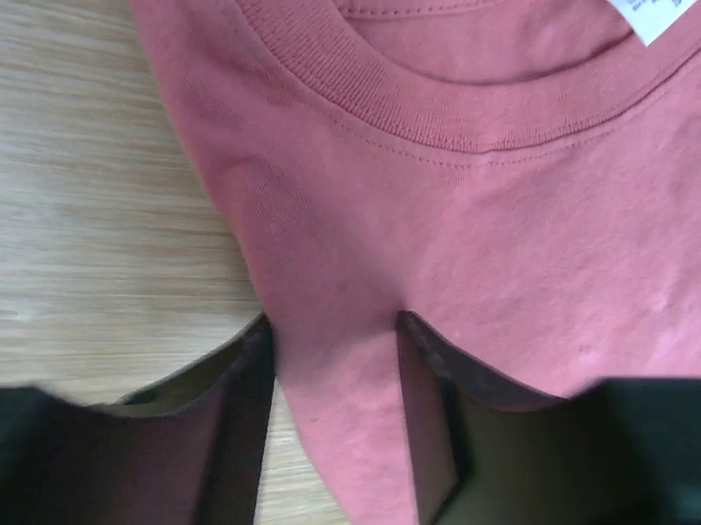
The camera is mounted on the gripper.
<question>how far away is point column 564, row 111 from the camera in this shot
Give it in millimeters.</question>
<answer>The camera is 133 millimeters from point column 564, row 111.</answer>
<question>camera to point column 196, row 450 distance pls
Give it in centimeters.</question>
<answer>About 6.3 centimeters from the camera.</answer>
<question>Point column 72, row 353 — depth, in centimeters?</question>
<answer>That's 13.7 centimeters.</answer>
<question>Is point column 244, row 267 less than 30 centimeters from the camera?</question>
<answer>yes</answer>
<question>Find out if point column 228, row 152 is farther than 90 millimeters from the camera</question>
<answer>yes</answer>
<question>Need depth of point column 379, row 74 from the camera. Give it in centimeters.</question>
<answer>11.4 centimeters, roughly.</answer>
